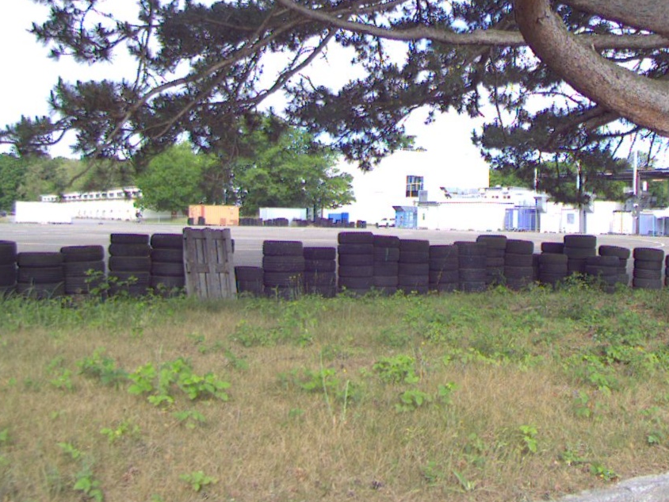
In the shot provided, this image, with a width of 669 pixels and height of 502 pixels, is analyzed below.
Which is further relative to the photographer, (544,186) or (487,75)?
(544,186)

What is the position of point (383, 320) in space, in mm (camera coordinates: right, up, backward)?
(494, -680, -8011)

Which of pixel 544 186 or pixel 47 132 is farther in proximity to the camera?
pixel 544 186

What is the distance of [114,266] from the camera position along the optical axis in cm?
1147

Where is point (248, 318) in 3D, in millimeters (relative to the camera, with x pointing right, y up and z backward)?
(-843, -631, -7708)

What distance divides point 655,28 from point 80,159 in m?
7.22

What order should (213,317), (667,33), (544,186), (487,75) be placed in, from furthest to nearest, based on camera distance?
(544,186), (487,75), (667,33), (213,317)

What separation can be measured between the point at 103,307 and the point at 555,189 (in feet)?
36.6

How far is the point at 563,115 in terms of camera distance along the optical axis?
12.4 m

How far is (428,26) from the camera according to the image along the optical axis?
30.6 ft

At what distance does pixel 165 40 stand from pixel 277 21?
143 cm

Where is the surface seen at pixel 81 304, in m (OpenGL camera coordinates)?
(-2.86, -0.58, -8.93)

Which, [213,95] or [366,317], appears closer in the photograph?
[366,317]

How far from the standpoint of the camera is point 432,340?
23.9ft

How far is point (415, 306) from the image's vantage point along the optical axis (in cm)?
980

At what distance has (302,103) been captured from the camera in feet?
40.4

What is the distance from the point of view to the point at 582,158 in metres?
16.1

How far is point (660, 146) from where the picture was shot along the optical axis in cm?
1267

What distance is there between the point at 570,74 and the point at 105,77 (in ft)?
17.4

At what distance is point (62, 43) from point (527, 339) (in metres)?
6.28

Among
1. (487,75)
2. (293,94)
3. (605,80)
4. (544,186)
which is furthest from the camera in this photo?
(544,186)

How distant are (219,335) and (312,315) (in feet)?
5.18

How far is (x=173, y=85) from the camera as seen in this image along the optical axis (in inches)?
407
